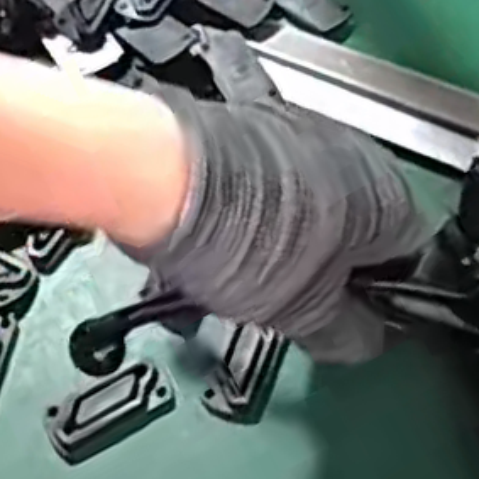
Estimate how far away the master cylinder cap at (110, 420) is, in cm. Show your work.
Edges: (50, 442), (168, 377)
Physical span ≈ 5.2 cm
Apparent span = √((168 - 50)² + (442 - 377)²) = 135 px
Focal length ≈ 1000 px
Depth = focal length · physical span / apparent span = 1000 · 5.2 / 135 = 38.5 cm
